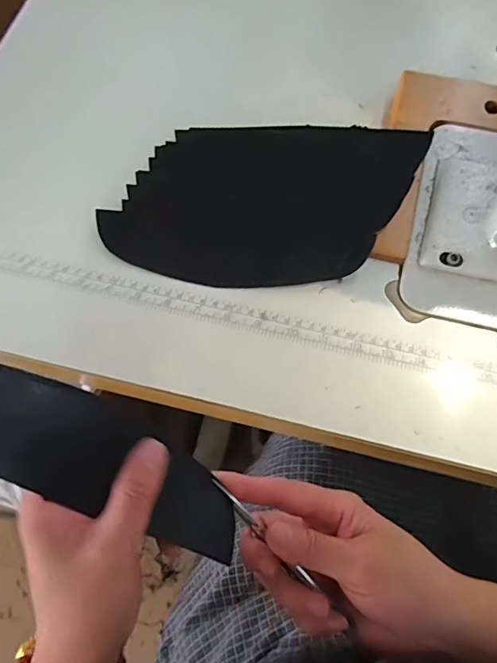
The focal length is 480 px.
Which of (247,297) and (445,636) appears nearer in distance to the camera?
(445,636)

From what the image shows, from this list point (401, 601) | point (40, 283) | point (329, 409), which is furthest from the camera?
point (40, 283)

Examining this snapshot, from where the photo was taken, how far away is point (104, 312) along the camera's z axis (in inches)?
15.08

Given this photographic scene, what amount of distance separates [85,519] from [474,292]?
1.086 feet

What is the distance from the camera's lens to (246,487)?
28.0 centimetres

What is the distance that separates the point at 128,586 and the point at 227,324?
204 millimetres

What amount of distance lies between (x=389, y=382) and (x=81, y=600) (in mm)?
248

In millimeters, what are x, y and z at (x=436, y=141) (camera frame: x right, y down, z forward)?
(166, -168, 422)

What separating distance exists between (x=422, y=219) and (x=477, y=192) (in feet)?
0.168

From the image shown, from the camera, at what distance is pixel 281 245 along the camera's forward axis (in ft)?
1.283

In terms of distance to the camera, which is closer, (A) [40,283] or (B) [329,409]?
(B) [329,409]

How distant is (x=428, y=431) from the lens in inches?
13.79

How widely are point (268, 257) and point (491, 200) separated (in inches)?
7.56

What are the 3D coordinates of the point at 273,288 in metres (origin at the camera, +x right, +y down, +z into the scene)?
(0.021, -0.035, 0.389)

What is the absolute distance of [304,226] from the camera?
0.392 m

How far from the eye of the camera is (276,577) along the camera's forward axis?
273 mm

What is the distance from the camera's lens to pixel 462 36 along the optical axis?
0.498 m

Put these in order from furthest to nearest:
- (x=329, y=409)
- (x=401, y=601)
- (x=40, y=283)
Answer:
(x=40, y=283) > (x=329, y=409) > (x=401, y=601)

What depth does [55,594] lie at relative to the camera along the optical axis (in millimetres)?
226

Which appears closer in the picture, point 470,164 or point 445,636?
point 445,636

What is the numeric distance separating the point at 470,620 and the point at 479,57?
20.24 inches

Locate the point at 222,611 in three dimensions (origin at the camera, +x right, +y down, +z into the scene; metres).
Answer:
(-0.023, 0.249, 0.423)

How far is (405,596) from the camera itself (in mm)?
250
